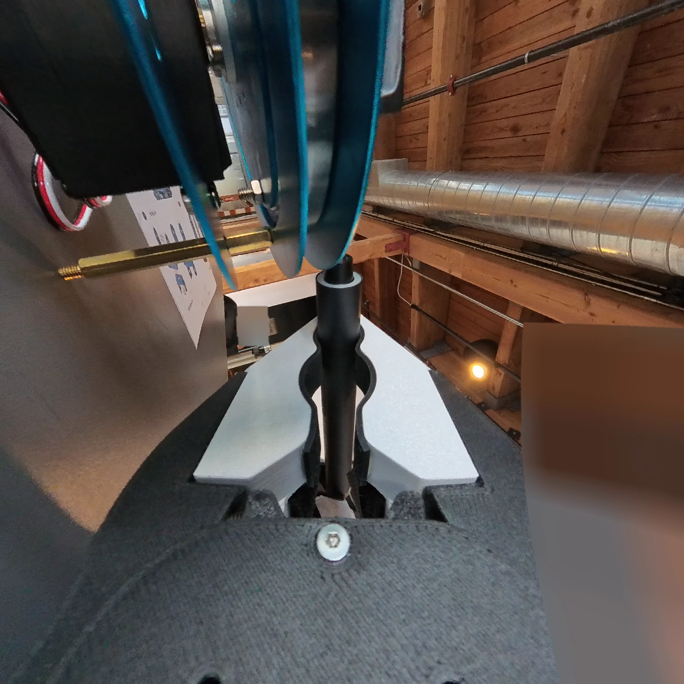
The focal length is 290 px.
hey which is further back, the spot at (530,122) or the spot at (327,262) spot at (530,122)
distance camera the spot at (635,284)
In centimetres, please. 145
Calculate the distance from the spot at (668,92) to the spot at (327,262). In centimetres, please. 247
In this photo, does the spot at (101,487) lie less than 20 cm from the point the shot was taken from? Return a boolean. True
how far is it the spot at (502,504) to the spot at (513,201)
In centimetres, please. 202
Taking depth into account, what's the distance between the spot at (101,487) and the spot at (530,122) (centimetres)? 296
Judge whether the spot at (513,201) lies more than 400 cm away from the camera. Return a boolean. False
